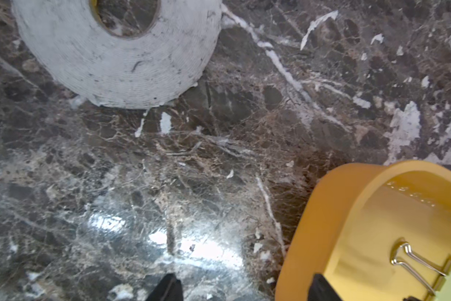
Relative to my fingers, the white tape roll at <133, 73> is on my left.
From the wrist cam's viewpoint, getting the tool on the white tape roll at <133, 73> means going up.
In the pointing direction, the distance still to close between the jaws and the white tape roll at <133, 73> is 95 mm.
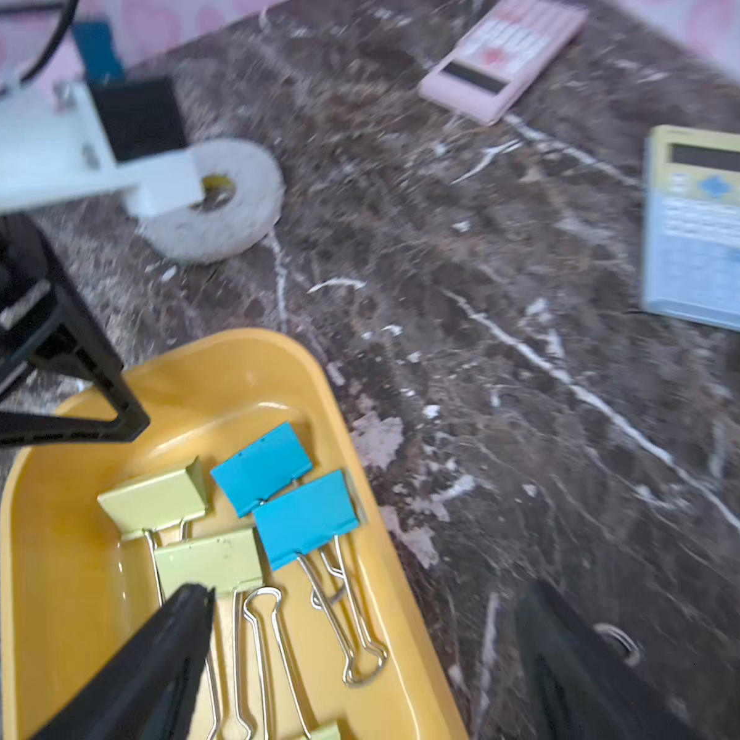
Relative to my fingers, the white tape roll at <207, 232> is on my left.
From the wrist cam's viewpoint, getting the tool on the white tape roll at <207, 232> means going up.
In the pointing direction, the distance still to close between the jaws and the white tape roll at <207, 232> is 278 mm.
